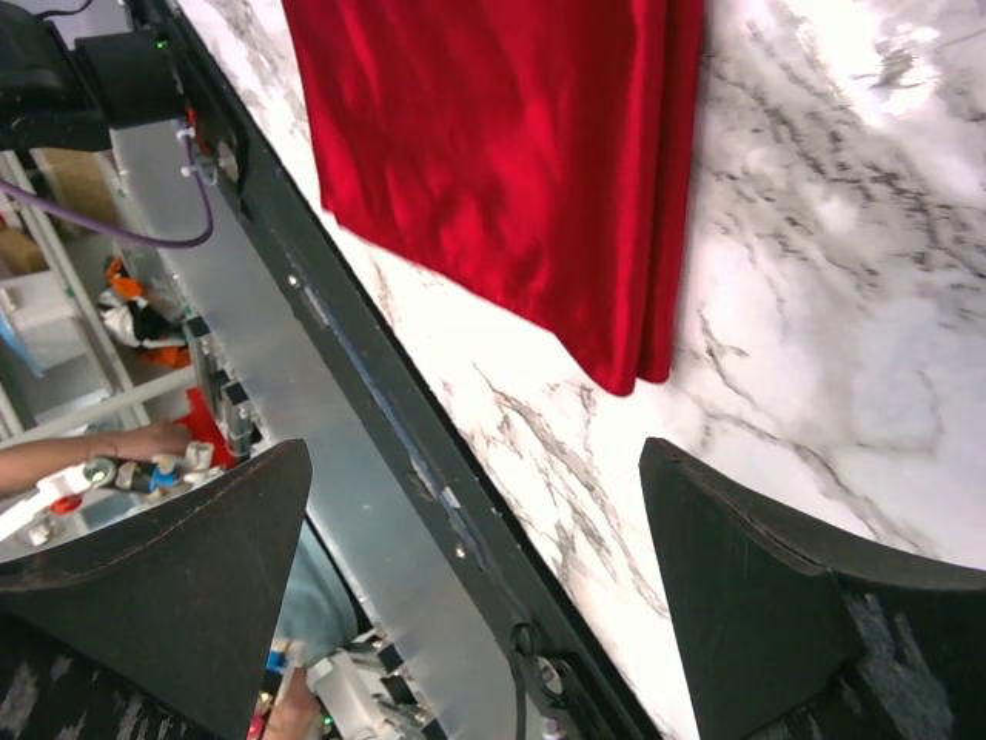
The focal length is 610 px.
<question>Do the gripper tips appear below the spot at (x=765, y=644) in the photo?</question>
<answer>no</answer>
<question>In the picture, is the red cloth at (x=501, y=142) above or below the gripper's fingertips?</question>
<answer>above</answer>
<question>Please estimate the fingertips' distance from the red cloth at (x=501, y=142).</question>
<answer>4.8 inches</answer>
